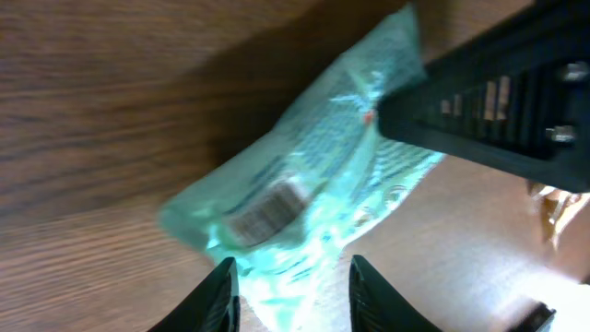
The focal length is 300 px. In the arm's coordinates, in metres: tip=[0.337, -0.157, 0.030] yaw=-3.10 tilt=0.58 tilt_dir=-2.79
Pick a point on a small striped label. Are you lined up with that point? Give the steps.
Small striped label: at (279, 207)
Spot straight below the gripper: (277, 257)
Offset right in the image: about 0.002 m
Offset up in the image: about 0.018 m
Image right, in the arm's axes = (cos(yaw), sin(yaw)) = (cos(-3.10), sin(-3.10)) = (-0.999, -0.042)
Image up, in the arm's axes = (-sin(yaw), cos(yaw)) = (0.042, -0.999)
Move = offset right * image right + offset up * image up = 0.002 * (-0.999, -0.042) + 0.018 * (0.042, -0.999) = (-0.001, -0.018) m
New position = tip + move = (0.337, -0.157) + (-0.001, -0.018) = (0.336, -0.175) m
Length of the move = sqrt((-0.001)^2 + (-0.018)^2) = 0.018 m
Lined up (within 0.02 m)? 0.018 < 0.02, so yes
